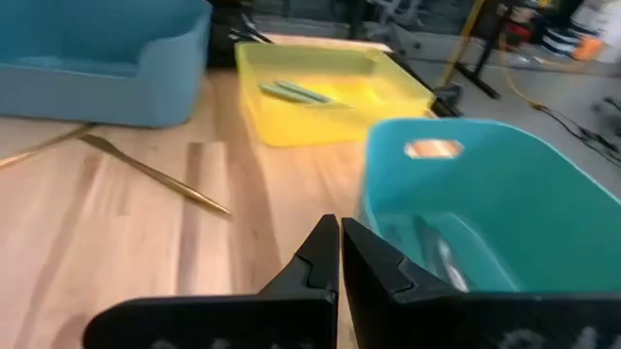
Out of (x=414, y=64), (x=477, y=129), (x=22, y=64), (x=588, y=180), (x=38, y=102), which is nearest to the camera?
(x=588, y=180)

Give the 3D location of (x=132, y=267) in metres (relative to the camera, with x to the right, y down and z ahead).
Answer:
(-0.153, 0.078, 0.260)

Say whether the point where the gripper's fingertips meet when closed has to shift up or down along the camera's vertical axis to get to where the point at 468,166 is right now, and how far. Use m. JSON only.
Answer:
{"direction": "up", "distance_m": 0.027}

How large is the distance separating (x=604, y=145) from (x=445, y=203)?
312.5cm

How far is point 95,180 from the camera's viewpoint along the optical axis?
12.57 inches

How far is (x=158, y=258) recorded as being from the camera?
27.0cm

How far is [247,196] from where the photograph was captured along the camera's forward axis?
0.34m

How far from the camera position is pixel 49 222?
0.28 metres

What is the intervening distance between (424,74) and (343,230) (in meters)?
3.19

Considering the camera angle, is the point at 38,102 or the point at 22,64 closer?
the point at 38,102

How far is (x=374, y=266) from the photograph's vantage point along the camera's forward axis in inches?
2.75

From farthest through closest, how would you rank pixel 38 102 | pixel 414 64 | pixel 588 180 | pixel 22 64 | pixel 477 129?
pixel 414 64 > pixel 22 64 > pixel 38 102 > pixel 477 129 > pixel 588 180

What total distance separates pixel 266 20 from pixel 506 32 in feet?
8.97

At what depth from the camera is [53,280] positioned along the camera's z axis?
0.24 metres

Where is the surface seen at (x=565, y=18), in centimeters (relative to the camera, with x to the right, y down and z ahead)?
(323.4, -202.3, 406.0)

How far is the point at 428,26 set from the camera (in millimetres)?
3438

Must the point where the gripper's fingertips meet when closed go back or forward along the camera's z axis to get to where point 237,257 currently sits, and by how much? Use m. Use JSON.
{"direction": "forward", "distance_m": 0.175}

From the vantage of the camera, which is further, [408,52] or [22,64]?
[408,52]

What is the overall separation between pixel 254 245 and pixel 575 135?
3.23m

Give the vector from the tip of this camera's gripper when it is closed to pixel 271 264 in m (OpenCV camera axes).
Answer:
(-0.052, 0.063, 0.176)

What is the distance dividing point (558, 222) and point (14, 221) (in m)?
0.48

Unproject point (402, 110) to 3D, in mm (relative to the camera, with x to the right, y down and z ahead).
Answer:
(119, -89, 437)

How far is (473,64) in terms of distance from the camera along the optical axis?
3317mm

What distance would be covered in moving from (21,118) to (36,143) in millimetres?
57

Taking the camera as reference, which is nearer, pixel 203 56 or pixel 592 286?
pixel 592 286

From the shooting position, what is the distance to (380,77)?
0.57 metres

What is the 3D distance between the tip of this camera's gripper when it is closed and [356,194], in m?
0.27
